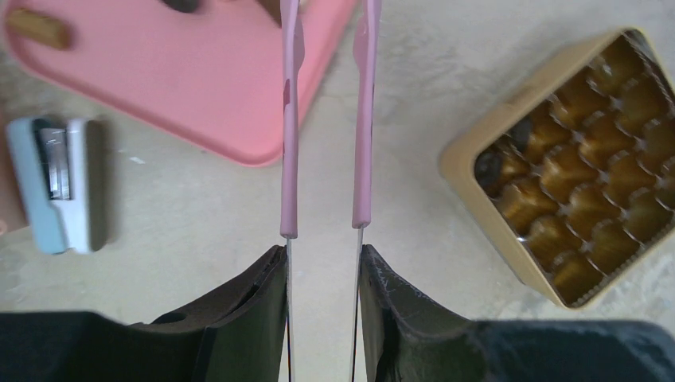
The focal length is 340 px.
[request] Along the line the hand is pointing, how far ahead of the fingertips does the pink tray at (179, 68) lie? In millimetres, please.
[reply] 175 mm
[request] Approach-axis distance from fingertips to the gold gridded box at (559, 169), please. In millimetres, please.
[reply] 127 mm
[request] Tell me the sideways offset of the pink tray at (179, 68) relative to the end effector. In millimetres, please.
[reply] 122 mm to the left
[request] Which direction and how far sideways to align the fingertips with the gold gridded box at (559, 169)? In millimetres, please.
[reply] 190 mm to the right
